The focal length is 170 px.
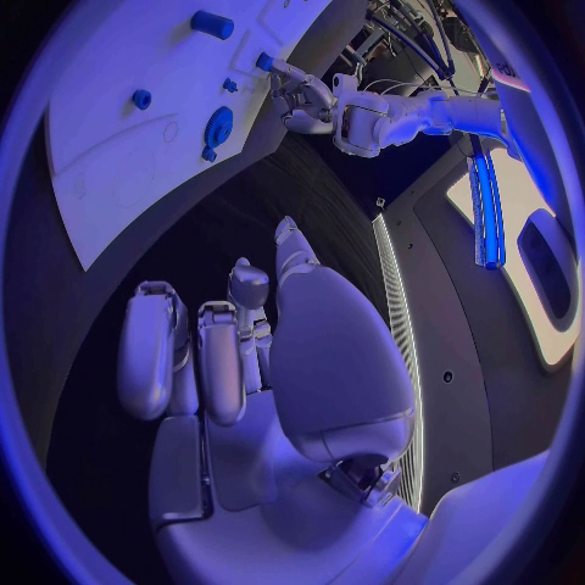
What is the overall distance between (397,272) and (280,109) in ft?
6.960

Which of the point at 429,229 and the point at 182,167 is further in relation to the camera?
the point at 429,229

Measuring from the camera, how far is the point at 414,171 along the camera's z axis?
2241mm

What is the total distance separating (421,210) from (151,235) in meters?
2.998

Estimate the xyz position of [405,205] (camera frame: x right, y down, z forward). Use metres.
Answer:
(2.074, -1.234, 2.323)

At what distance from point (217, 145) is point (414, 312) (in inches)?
75.03

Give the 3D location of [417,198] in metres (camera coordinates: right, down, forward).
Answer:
(2.186, -1.277, 2.096)

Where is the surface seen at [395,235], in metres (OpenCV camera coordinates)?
(1.718, -0.724, 2.244)

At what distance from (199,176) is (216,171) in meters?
0.068

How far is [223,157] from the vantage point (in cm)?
30.2

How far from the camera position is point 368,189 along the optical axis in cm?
270.2

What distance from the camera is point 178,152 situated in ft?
0.547

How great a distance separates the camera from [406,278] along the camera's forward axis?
171.1 cm

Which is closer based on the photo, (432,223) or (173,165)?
(173,165)

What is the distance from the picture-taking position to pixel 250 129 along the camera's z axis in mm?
320

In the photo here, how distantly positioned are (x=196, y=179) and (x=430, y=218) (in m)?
2.675

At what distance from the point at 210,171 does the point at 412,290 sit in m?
2.036

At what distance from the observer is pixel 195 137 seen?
0.582 feet

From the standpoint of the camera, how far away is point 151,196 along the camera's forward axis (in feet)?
0.549

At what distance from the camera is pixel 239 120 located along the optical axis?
24.8 centimetres
